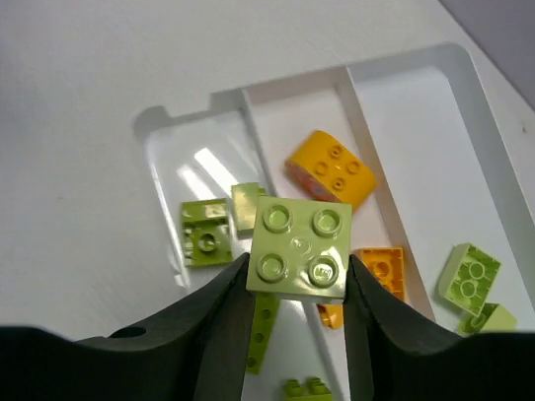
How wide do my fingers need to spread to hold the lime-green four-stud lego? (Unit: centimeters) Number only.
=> 3.0
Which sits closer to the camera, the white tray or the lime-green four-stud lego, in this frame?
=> lime-green four-stud lego
